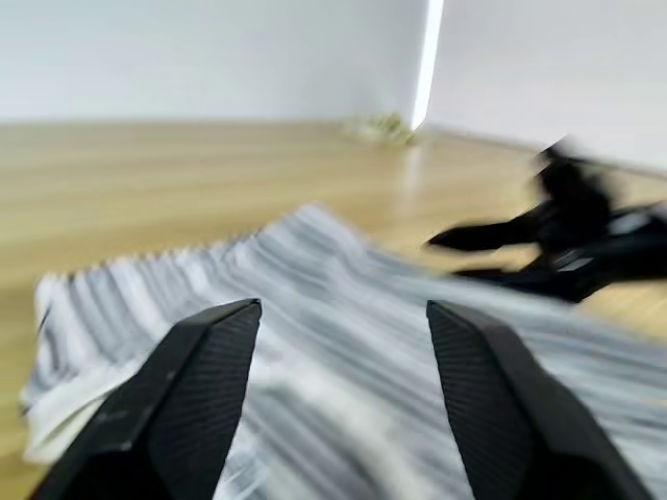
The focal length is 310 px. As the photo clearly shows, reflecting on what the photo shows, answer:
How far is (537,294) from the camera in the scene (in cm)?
21.0

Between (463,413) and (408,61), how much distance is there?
106.6cm

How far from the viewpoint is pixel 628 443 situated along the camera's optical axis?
163mm

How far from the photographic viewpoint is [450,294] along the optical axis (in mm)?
236

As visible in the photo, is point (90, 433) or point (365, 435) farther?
point (365, 435)

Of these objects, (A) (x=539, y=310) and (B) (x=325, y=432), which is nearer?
(B) (x=325, y=432)

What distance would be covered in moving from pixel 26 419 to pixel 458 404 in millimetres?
198

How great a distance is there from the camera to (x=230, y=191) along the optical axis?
0.409 meters

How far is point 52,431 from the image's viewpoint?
0.142 m

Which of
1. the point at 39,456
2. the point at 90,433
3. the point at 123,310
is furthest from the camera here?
the point at 123,310

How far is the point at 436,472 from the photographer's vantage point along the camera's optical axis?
14.4cm

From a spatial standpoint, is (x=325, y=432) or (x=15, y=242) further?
(x=15, y=242)

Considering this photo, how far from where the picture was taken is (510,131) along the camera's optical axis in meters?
0.877

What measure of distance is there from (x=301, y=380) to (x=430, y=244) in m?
0.163

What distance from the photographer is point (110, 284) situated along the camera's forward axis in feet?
0.718

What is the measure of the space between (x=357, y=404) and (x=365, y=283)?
100 mm

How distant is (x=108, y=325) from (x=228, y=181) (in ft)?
0.935

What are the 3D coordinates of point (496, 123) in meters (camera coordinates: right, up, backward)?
(0.441, 0.417, -0.894)

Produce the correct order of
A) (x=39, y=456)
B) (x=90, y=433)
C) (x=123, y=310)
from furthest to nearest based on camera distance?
(x=123, y=310)
(x=39, y=456)
(x=90, y=433)

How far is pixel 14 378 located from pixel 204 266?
0.405ft

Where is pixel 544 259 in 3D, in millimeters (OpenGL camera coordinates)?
(136, 7, -211)

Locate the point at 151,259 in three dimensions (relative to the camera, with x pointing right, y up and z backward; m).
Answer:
(-0.147, 0.009, -0.247)

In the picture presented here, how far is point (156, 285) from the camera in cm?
22.4
